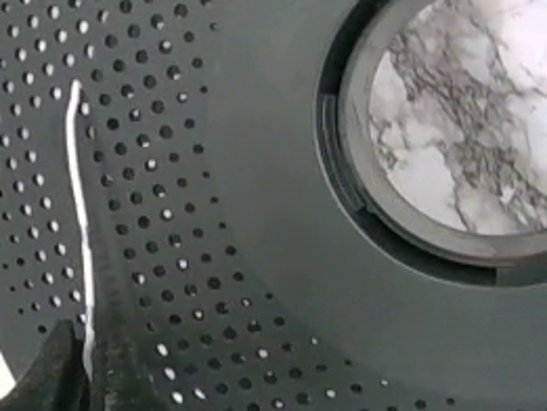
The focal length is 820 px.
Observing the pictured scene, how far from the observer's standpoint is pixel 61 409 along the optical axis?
100 mm

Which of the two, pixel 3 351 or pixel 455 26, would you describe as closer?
pixel 3 351

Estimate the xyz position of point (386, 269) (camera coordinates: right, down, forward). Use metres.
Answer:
(0.017, 0.010, 0.133)

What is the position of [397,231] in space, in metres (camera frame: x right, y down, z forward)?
(0.020, 0.004, 0.139)

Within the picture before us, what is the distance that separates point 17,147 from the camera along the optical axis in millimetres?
147

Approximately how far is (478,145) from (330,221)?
0.31 meters

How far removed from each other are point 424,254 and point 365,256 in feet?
0.03

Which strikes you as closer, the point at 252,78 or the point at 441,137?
the point at 252,78

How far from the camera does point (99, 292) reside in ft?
0.47

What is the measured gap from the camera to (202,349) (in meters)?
0.14

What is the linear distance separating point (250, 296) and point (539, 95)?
33.0 centimetres

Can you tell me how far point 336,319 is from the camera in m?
0.14

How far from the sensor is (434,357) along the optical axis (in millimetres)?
131

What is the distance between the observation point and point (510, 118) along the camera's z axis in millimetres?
429

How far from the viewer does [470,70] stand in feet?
1.45

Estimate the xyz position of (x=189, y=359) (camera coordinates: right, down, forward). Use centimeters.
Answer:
(-1.5, 2.7, 14.2)

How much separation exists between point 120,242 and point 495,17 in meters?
0.35

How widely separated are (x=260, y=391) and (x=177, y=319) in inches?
0.75

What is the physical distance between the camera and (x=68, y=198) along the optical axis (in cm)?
14.5

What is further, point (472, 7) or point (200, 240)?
point (472, 7)

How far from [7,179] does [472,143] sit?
316 mm
